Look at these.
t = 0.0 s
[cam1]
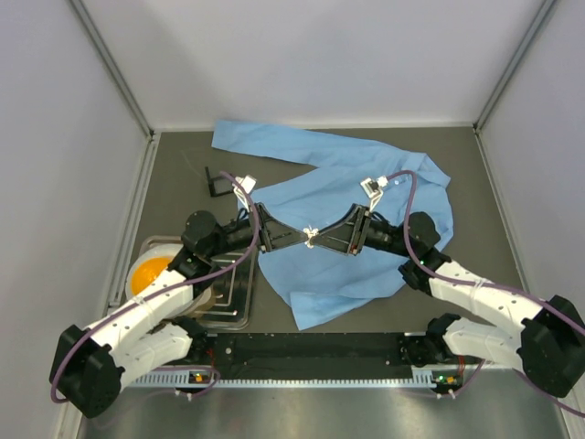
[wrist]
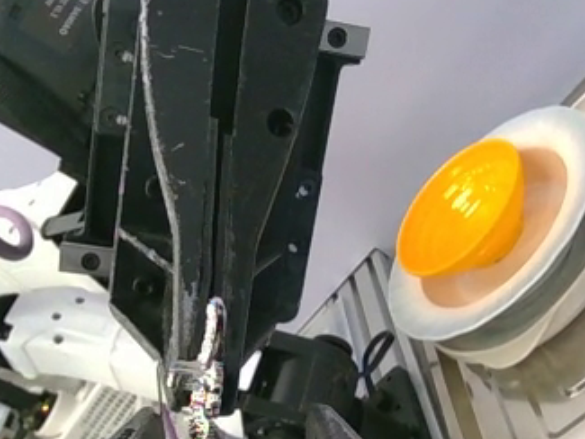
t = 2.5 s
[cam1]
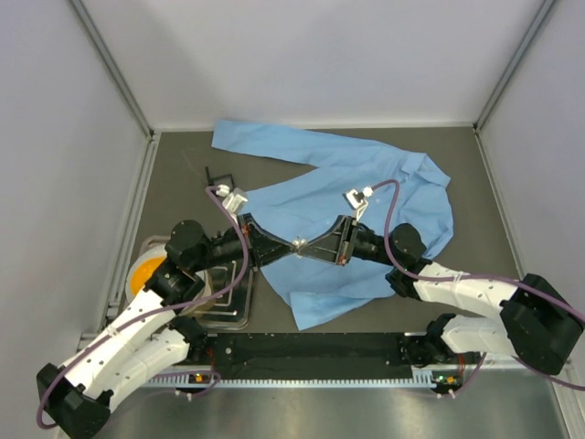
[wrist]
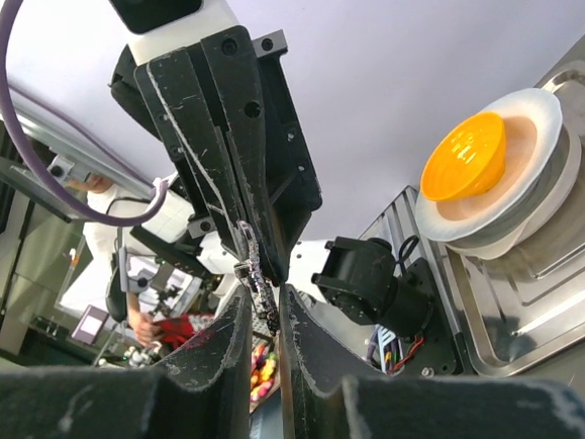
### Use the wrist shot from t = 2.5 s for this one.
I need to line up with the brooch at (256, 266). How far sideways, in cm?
Estimate: 0.5 cm left.

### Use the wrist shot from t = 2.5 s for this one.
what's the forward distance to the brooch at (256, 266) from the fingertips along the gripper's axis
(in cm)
Approximately 0.7 cm.

